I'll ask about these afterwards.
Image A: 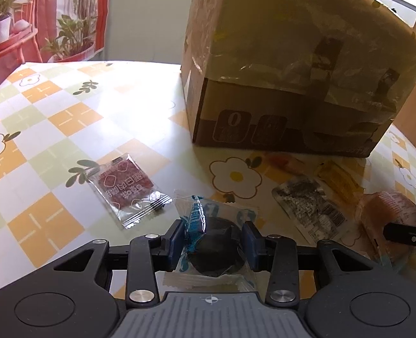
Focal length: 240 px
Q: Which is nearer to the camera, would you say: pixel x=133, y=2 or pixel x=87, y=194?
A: Should be pixel x=87, y=194.
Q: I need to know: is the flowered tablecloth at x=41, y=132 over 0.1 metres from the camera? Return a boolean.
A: true
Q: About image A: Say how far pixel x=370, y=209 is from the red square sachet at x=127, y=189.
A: I'd say 0.255 metres.
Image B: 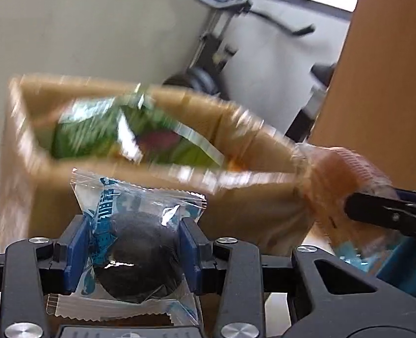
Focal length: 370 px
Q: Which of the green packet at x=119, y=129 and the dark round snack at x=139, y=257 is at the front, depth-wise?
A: That's the dark round snack.
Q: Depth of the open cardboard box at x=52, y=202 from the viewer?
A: 0.197 metres from the camera.
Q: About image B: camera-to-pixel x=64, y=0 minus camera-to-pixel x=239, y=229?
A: It's 1.108 metres deeper.
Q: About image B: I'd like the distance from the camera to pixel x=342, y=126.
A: 0.724 metres from the camera.
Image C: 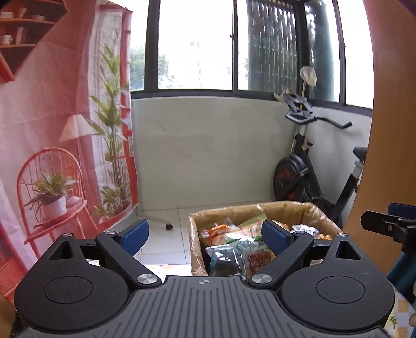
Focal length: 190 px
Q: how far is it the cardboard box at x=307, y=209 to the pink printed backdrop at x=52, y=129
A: My estimate is 1.039 metres.
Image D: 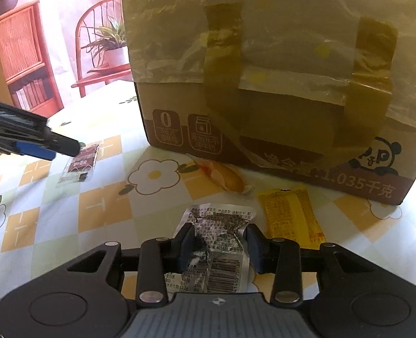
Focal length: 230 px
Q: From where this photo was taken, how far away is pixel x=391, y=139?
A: Close to 0.141 metres.
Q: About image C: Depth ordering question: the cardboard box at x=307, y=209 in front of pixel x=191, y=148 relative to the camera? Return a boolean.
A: true
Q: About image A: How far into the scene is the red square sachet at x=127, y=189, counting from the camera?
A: 0.218 metres or so.
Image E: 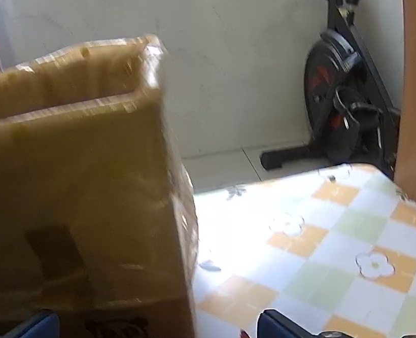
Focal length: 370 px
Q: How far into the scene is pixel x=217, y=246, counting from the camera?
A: Looks like 0.426 metres.
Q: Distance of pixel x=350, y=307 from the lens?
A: Pixel x=350, y=307 sits about 0.320 metres away.
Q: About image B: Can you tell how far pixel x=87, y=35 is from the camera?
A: 1.555 metres from the camera.
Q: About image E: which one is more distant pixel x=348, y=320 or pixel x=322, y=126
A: Pixel x=322, y=126, by depth.
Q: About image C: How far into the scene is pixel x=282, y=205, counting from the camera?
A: Somewhere near 0.434 metres.
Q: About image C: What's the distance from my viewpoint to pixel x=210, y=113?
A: Somewhere near 1.581 metres.
